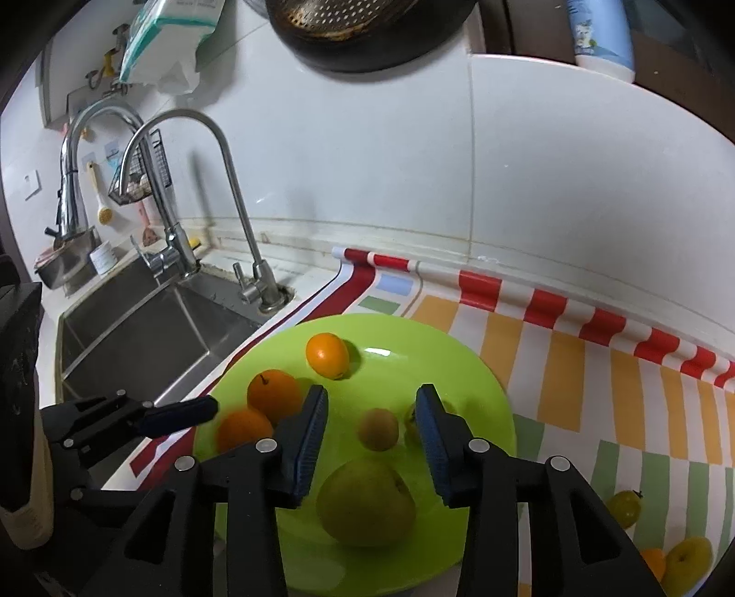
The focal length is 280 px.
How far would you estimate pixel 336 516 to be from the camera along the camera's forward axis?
0.106m

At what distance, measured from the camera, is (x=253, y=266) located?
0.316m

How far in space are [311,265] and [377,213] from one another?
0.129 metres

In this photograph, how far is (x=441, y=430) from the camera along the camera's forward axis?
0.086 meters

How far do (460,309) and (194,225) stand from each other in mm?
595

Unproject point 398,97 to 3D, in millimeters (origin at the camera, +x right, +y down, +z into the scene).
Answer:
(25, -202, 204)

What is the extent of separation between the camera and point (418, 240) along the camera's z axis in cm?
29.5

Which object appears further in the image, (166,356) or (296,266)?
(166,356)

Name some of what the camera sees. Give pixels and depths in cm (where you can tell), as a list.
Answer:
- small yellow-green fruit (624, 508)
- pale green apple (366, 503): 10.5 cm
- yellow pear-like fruit (688, 563)
- small brown round fruit (378, 430): 14.9 cm
- small orange citrus (327, 354): 20.6 cm
- striped cloth (597, 368): 19.4 cm

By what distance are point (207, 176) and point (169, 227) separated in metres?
0.118

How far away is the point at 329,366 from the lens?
0.206m

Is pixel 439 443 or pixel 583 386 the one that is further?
pixel 583 386

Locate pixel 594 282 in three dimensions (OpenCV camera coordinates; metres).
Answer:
(0.213, -0.032, 0.207)

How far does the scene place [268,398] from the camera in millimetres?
172

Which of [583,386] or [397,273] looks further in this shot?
[397,273]

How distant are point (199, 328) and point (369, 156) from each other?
19.20 inches

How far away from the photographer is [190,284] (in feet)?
1.430

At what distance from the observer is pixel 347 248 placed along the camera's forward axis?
1.062 feet
